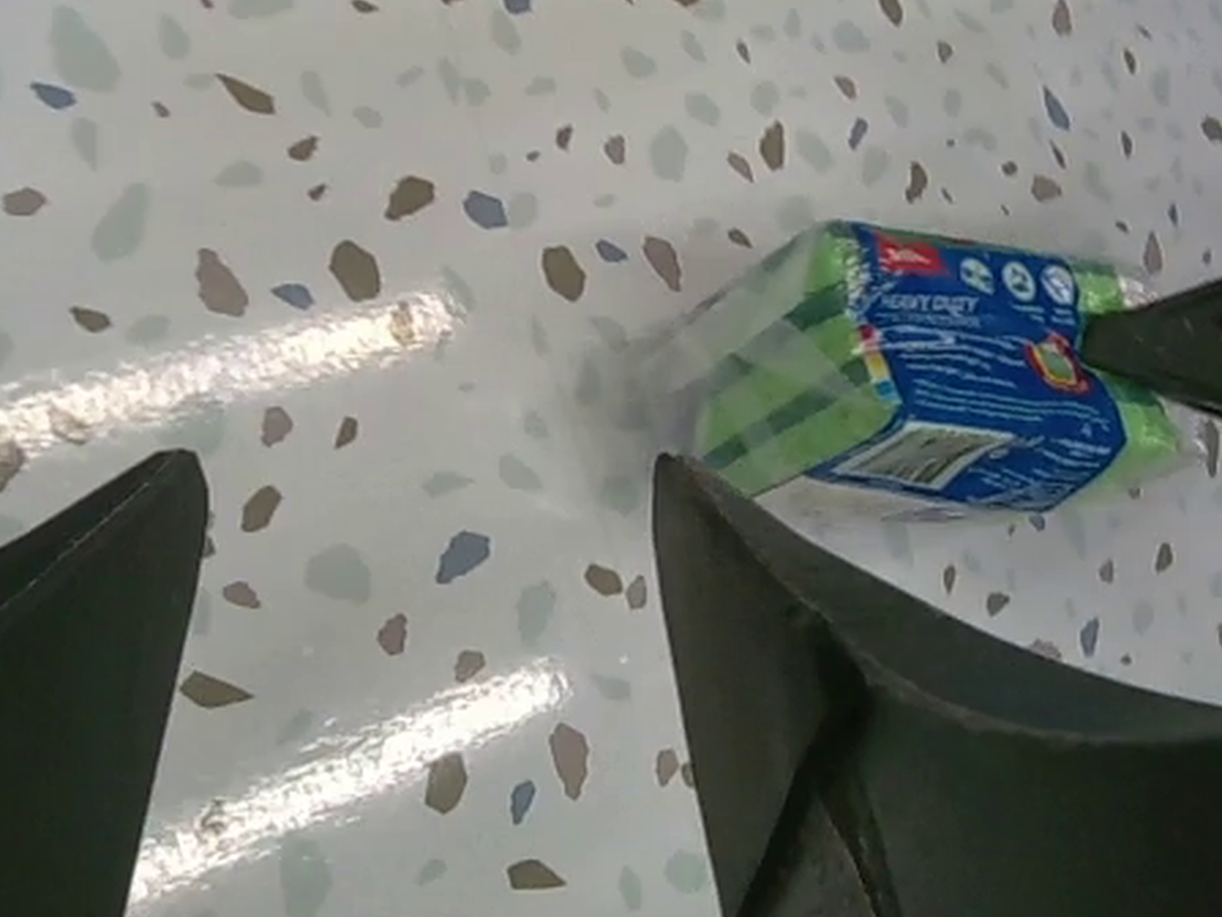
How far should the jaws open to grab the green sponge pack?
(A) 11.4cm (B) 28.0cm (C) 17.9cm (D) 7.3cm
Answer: D
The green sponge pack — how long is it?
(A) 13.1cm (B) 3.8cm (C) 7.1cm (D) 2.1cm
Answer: A
